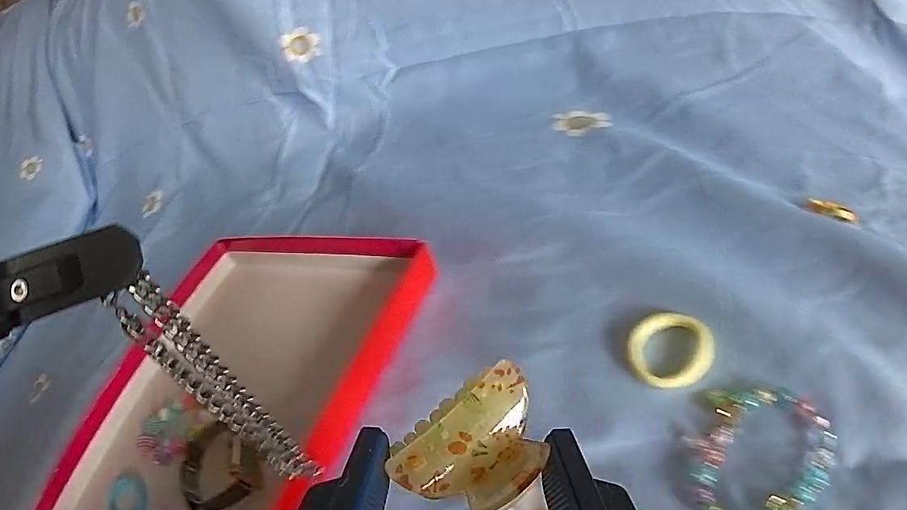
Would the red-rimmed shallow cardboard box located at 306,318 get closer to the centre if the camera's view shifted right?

no

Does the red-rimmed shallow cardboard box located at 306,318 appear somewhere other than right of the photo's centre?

yes

